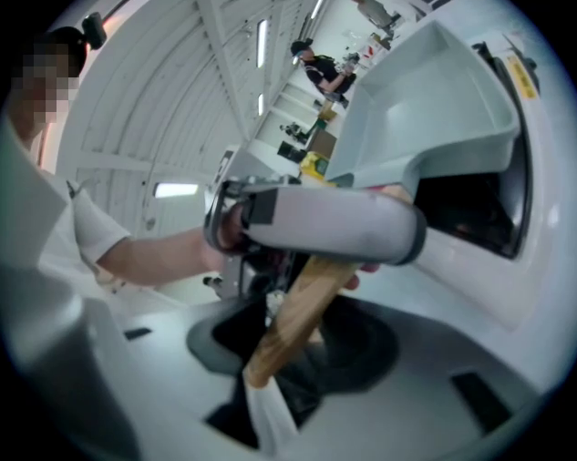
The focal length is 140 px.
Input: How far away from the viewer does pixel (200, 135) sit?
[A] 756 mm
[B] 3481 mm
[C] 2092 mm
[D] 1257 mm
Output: C
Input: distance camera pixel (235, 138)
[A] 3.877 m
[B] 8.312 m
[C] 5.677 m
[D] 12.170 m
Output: A
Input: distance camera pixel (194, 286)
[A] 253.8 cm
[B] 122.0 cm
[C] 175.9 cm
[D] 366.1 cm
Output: A
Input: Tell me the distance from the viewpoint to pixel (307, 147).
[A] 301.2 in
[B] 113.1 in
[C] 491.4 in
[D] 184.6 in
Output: B
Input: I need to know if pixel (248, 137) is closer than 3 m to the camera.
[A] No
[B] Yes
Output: A
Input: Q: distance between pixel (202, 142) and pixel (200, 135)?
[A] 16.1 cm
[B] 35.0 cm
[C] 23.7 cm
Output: C
